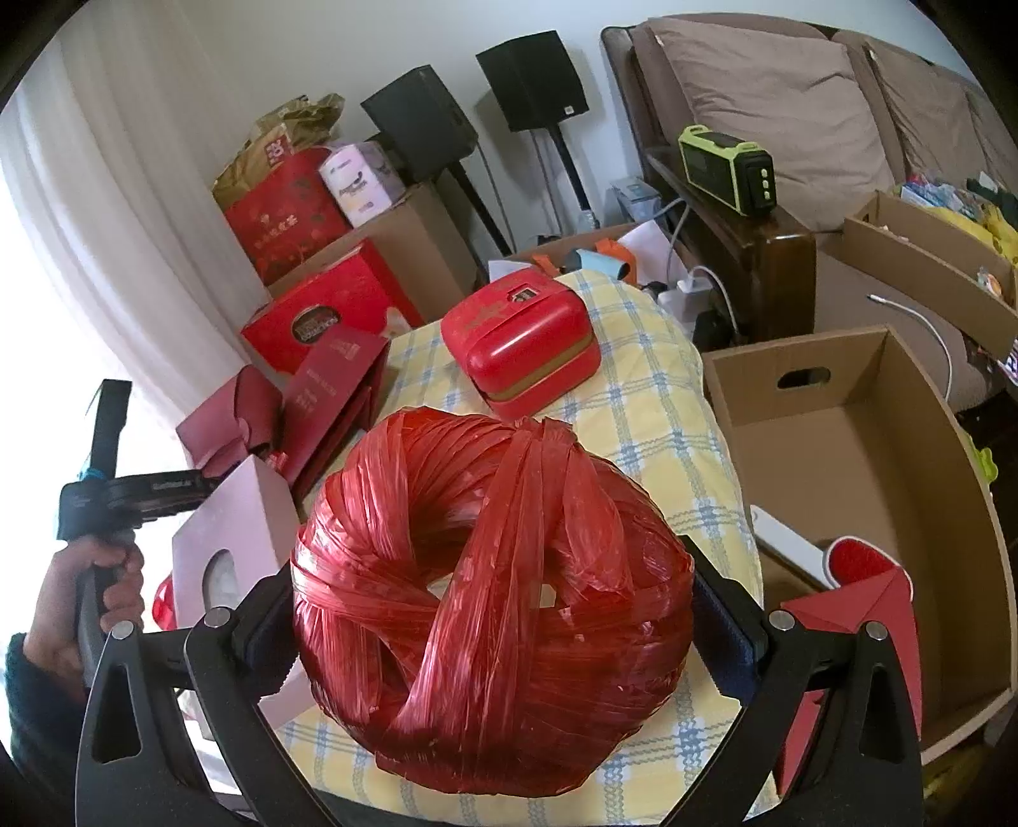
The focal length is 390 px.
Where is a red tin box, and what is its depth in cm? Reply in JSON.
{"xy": [521, 337], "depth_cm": 21.0}
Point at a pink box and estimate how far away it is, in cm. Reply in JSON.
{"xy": [358, 173], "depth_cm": 58.9}
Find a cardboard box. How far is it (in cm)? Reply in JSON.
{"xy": [825, 434], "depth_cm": 31.9}
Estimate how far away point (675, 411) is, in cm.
20.1
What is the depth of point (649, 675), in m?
0.063
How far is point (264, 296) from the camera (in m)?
0.681
